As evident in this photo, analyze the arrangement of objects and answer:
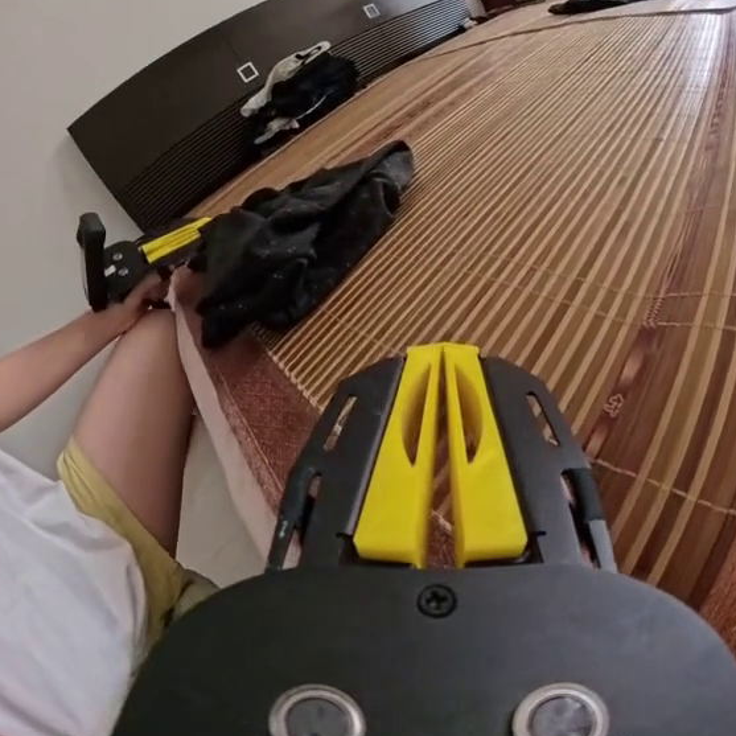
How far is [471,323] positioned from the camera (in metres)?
0.234

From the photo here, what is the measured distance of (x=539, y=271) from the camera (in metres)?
0.223

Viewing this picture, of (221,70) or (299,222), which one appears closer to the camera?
(299,222)

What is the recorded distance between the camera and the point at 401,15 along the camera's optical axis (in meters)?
1.428

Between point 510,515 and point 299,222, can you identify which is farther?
point 299,222

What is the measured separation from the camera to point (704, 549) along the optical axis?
96mm

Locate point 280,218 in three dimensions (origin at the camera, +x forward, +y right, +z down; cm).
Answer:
(35.3, -9.2, -14.5)

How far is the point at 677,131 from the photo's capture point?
8.27 inches

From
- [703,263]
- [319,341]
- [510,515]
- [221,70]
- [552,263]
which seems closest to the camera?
[510,515]

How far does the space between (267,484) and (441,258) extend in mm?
214

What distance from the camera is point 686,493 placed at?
11.3 cm

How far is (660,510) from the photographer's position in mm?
118

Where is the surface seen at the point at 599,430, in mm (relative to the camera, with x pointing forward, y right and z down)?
(154, 108, 33)

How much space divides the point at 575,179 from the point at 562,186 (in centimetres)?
1.5

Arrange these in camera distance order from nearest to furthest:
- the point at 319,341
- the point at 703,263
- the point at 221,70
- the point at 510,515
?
the point at 510,515, the point at 703,263, the point at 319,341, the point at 221,70

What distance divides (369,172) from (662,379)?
349 millimetres

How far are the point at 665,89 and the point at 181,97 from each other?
1.705 m

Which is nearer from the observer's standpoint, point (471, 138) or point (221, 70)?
point (471, 138)

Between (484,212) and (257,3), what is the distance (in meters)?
1.861

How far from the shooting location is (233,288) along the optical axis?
0.351m

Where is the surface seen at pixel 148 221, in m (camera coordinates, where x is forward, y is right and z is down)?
(1.364, -0.944, -0.558)

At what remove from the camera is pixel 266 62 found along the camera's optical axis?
1.299 meters

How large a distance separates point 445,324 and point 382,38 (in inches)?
80.58
